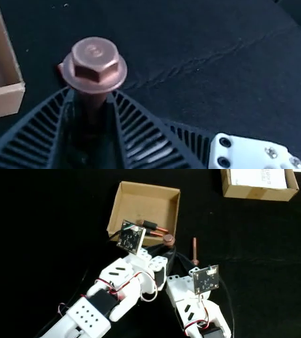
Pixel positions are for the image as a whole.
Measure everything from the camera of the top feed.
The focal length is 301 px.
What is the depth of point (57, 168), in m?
0.09
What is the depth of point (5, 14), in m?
0.36
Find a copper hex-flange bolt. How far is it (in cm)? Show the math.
Pixel: (92, 64)
Edge pixels: (73, 46), (115, 88)
Size in the image = √((115 - 73)² + (88 - 46)²) = 59 px
True size ≈ 2.0 cm
Depth = focal length · true size / size in the image = 301 · 2.0 / 59 = 10.2 cm
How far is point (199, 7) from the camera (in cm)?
51.4
